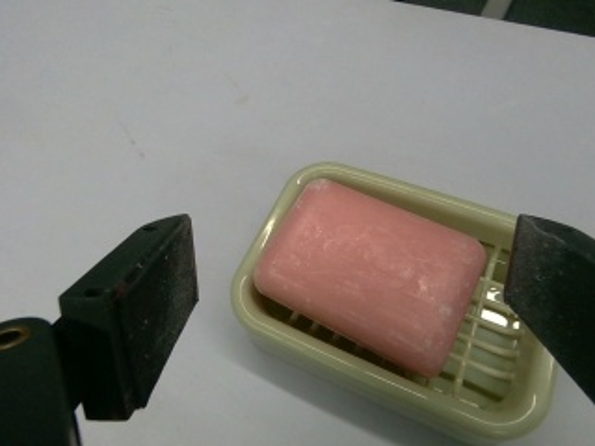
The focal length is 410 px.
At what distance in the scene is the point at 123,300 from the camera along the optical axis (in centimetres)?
6.7

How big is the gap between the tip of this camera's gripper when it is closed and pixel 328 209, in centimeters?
4.8

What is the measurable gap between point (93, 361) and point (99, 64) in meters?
0.292

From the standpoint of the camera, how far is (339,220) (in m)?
0.155

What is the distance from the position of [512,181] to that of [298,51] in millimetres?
162

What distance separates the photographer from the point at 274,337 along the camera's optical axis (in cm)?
15.3

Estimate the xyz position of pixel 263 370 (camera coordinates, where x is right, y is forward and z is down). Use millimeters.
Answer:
(-15, 178, 65)

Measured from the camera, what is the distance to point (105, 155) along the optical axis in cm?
25.5

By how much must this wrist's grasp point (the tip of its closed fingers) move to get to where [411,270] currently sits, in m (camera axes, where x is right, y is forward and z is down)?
(0.026, 0.031, 0.010)

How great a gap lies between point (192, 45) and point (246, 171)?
0.411 feet

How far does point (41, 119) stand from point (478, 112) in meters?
0.282

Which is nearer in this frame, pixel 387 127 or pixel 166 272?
pixel 166 272

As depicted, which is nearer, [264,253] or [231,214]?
[264,253]

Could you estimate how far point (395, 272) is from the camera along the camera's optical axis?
0.469ft

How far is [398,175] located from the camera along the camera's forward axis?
0.216m

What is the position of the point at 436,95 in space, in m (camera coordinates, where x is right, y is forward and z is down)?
(0.083, 0.238, -0.077)

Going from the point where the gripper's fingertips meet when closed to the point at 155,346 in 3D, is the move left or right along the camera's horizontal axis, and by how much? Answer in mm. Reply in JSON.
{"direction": "left", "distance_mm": 41}

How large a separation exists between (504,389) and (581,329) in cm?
8.4

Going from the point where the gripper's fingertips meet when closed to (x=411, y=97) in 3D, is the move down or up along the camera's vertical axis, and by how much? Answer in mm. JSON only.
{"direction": "up", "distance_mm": 82}

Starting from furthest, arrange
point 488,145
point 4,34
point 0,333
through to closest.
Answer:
point 4,34 > point 488,145 > point 0,333

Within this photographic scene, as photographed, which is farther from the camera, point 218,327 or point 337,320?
point 218,327

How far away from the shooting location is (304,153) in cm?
23.3

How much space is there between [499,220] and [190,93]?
206mm

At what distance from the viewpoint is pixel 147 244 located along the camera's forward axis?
3.22 inches

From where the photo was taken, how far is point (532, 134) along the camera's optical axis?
0.215 meters

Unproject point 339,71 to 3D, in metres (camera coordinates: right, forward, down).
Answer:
(0.027, 0.260, -0.098)

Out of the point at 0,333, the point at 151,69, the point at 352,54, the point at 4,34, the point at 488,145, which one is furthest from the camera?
the point at 4,34
